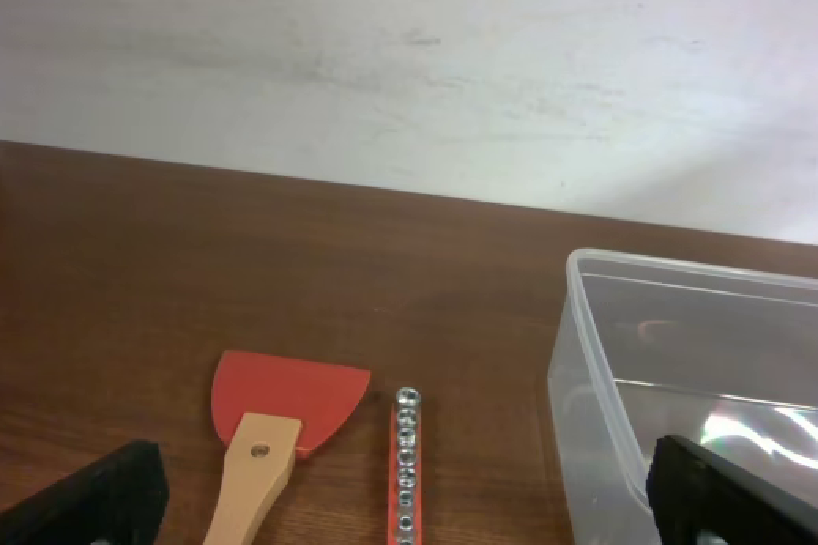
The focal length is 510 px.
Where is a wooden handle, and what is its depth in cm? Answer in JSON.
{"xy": [260, 449], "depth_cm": 27.5}
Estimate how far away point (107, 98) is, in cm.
59.0
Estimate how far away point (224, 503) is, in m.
0.25
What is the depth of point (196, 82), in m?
0.57
